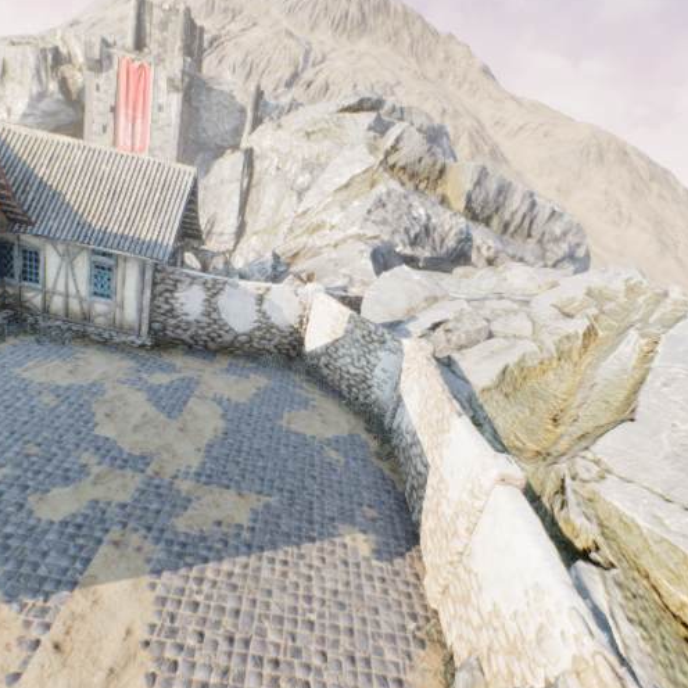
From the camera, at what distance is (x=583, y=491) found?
8.82 metres

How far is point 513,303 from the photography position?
20.4 m

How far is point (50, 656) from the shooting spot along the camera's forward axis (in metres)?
5.81

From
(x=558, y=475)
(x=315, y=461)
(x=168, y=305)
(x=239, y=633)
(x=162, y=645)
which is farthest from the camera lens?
(x=168, y=305)

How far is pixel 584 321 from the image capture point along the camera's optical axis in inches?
666

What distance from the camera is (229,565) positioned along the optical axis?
26.5 ft

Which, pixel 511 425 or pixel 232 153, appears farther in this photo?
pixel 232 153

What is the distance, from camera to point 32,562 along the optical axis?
278 inches

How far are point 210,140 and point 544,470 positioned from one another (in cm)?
4776

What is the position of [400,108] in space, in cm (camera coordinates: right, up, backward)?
(589, 2522, -4982)

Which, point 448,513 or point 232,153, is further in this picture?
point 232,153

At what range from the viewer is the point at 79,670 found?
576 centimetres

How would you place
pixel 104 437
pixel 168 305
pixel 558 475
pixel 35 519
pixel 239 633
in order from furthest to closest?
pixel 168 305
pixel 104 437
pixel 558 475
pixel 35 519
pixel 239 633

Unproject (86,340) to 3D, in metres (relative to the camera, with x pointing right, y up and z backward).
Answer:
(-9.24, 0.11, -15.37)

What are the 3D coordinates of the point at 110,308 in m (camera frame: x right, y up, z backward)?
(-8.45, 1.26, -15.58)

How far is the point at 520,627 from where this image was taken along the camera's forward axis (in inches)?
235

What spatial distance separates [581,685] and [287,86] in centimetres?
8512

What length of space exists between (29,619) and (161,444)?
16.5 feet

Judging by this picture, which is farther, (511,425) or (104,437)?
(511,425)

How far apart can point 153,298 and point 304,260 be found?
1269 centimetres

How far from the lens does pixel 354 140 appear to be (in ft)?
127

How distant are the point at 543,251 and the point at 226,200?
29576mm

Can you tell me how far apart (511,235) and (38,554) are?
3601 cm
